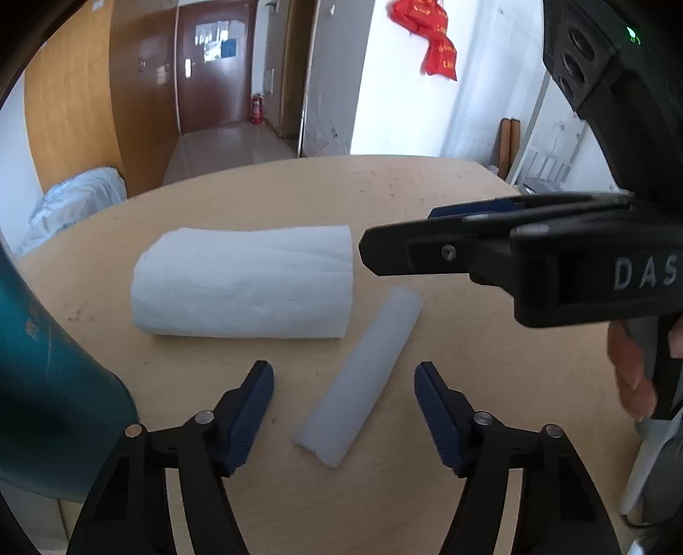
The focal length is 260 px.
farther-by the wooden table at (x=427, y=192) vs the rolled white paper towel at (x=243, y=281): 15.4 cm
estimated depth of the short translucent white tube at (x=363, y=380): 11.9 cm
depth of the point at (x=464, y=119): 142.3 cm
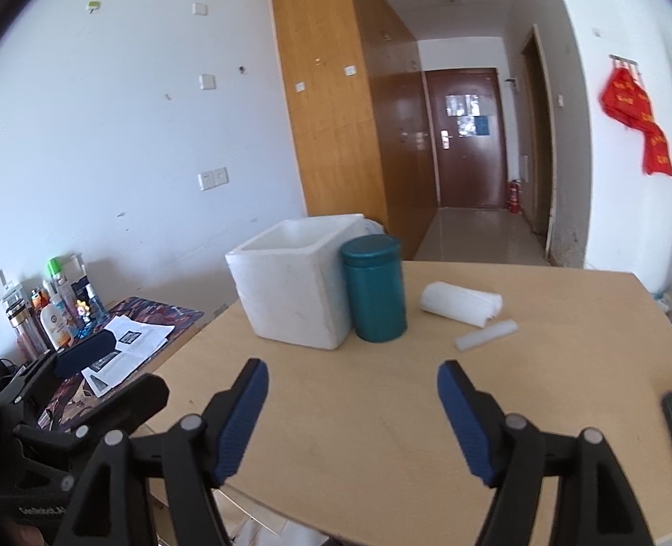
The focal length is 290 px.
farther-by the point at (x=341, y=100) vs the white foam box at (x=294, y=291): 118.5 cm
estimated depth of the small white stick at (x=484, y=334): 38.3 cm
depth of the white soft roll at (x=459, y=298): 43.5 cm
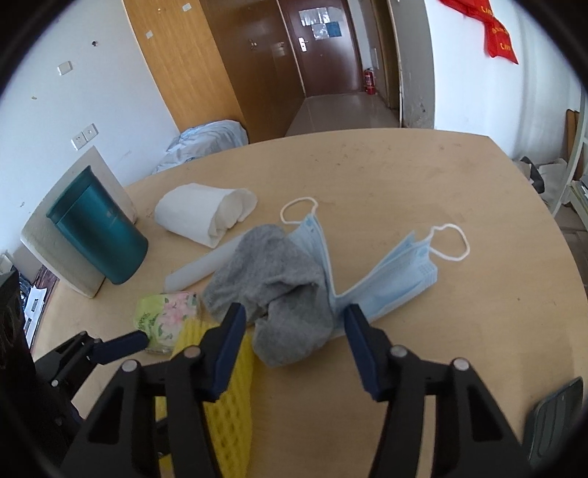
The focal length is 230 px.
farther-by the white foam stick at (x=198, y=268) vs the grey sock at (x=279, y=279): 6.8 cm
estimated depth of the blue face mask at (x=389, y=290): 13.1 cm
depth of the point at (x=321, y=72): 279.1 cm
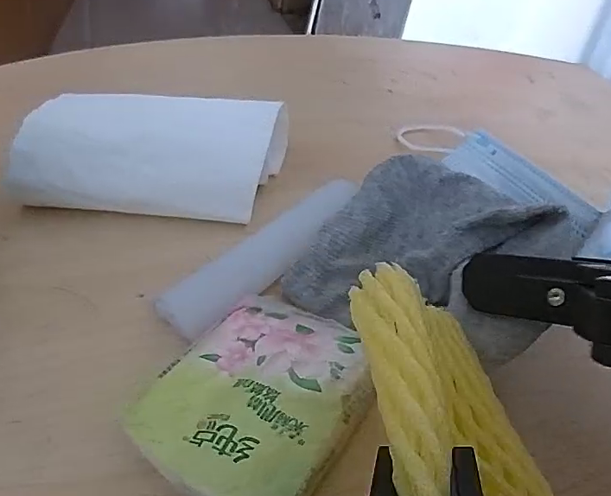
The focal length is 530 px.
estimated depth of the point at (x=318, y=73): 36.5 cm
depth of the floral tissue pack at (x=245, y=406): 14.5 cm
